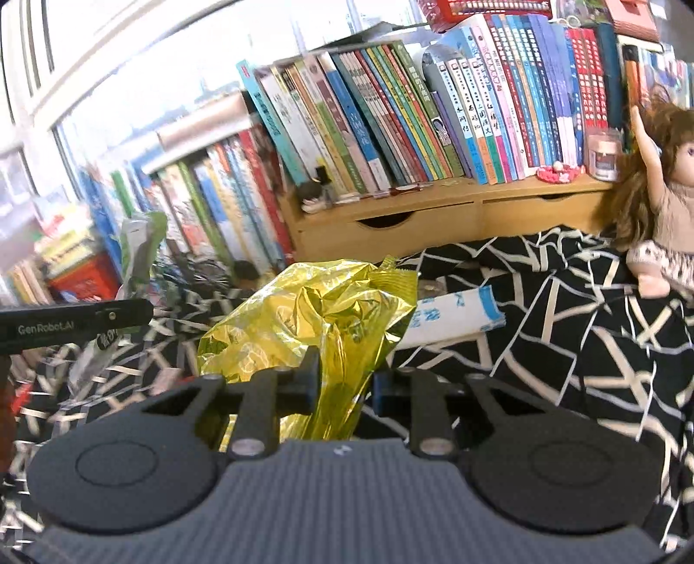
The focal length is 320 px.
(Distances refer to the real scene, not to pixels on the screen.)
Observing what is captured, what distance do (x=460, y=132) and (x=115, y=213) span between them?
21.51 inches

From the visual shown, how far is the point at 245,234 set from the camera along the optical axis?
1.607 ft

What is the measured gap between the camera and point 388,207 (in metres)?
0.41

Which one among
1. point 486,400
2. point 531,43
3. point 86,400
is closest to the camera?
point 486,400

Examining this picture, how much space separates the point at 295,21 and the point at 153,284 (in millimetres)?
587

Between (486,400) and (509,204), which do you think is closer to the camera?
(486,400)

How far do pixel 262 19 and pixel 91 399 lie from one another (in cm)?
76.4

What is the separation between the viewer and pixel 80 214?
0.43 m

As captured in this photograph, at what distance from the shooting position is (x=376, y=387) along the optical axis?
93mm

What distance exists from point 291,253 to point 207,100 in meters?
0.46

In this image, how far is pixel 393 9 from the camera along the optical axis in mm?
476

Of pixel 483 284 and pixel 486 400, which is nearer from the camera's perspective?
pixel 486 400

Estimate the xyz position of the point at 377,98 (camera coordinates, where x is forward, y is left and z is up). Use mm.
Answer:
(392, -46, 240)

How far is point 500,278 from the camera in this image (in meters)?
0.36

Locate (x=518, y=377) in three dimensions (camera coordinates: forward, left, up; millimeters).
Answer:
(242, -152, -90)

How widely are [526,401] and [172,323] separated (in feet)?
1.58

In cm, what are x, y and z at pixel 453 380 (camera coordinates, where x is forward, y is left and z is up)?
(25.9, -9.6, -9.2)

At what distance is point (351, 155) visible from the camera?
0.43m

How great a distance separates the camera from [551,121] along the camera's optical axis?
343mm

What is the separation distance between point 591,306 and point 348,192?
35.2 centimetres

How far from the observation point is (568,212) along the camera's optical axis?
36.8 cm

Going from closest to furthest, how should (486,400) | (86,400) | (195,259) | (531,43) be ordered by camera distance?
(486,400), (531,43), (86,400), (195,259)

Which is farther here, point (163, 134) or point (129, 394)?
point (163, 134)
